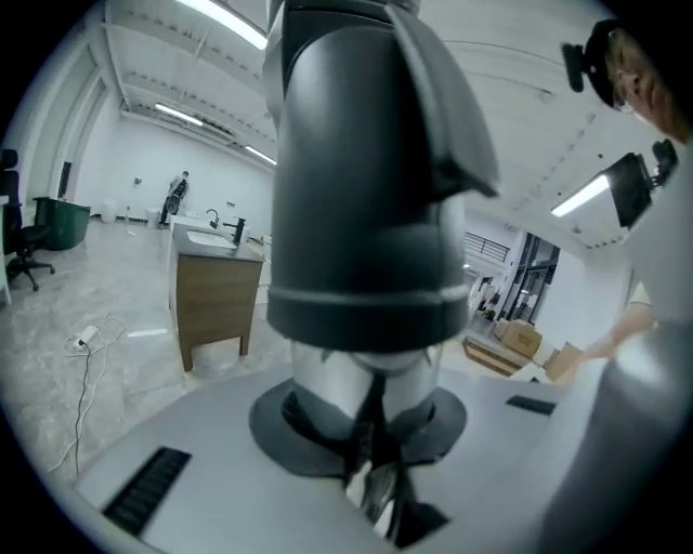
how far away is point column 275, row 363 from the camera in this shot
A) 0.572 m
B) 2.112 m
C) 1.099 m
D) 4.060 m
C)
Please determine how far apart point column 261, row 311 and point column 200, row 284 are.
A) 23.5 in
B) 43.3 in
B)
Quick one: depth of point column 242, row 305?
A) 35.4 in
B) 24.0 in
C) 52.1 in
A)
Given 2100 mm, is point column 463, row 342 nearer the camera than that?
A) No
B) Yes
A)
